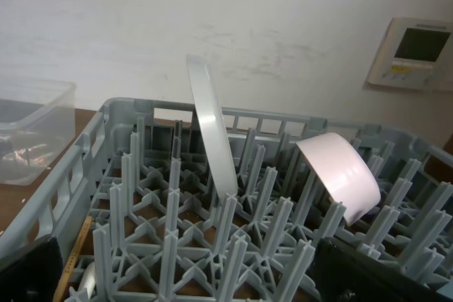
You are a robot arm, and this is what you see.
Is the white plate at 221,177 less than 8 cm from where the fingers end?
=> no
